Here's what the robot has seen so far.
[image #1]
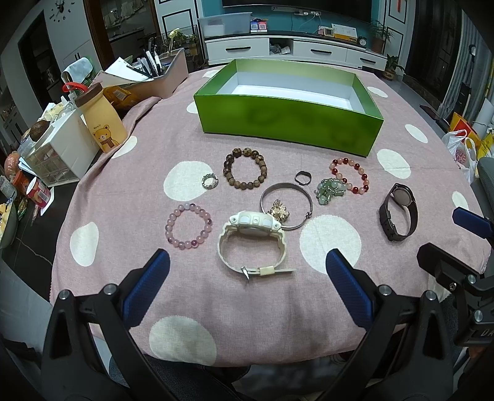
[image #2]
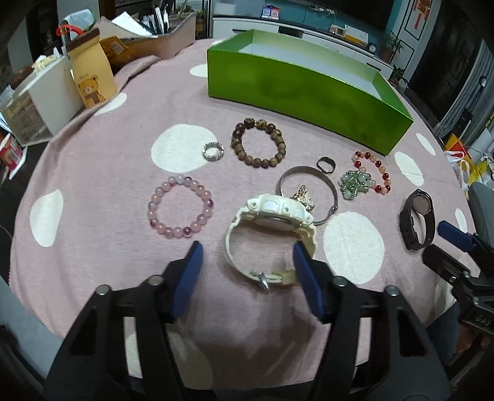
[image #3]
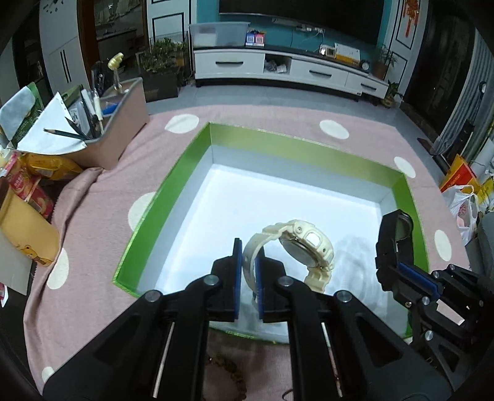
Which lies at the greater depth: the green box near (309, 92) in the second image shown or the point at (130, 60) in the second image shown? The point at (130, 60) in the second image shown.
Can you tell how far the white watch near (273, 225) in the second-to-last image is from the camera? 13.4 cm.
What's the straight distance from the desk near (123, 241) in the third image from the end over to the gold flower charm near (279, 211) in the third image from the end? 19.5 cm.
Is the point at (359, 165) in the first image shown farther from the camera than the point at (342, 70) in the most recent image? Nope.
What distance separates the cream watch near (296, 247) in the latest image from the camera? 11.7 cm.
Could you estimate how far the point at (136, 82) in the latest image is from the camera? 26.9 cm.
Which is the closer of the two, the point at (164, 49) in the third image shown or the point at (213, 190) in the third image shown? The point at (213, 190) in the third image shown.
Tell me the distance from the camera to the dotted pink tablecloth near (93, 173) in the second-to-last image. 15.7 cm.
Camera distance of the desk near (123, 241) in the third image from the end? 19.9 cm.
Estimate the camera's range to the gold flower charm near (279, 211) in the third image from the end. 19.8 cm.
